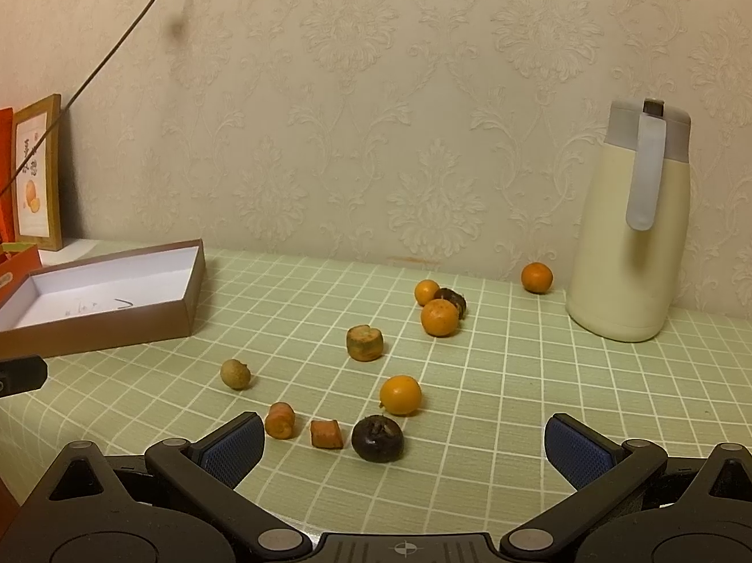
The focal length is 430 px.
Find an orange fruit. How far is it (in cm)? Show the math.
Position in the image: (439, 317)
Opposite edges: (420, 317), (458, 317)
Apparent size = 458 - 420 = 38 px
True size ~ 4.0 cm
Depth = focal length * true size / apparent size = 430 * 4.0 / 38 = 45.3 cm
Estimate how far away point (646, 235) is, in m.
0.388
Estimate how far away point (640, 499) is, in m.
0.072
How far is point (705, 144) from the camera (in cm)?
44.1
